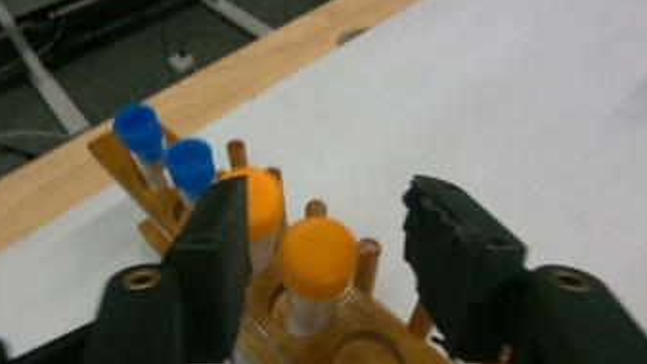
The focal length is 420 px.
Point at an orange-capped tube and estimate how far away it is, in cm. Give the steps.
Pixel: (316, 255)
Opposite edges: (284, 279), (355, 269)
Apparent size = √((355 − 284)² + (279 − 269)²) = 72 px
Real size ≈ 1.9 cm
Depth = focal length × real size ÷ apparent size = 420 × 1.9 ÷ 72 = 11.1 cm
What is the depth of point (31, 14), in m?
1.691
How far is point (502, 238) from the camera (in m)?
0.073
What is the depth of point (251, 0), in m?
1.758
